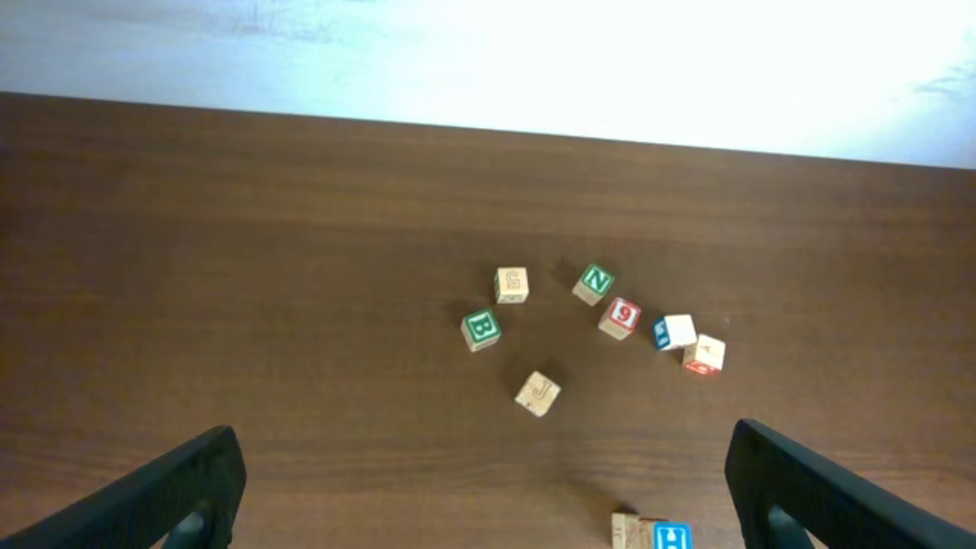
If the end effector travels 20 cm straight along where it's pointed, does it stop short of the blocks at pixel 536,392? (Y/N)
=> Y
Left/right offset of the blocks at pixel 536,392 with respect to the end effector, in centimetres? Leave out the unit. Positive means right.
=> +4.5
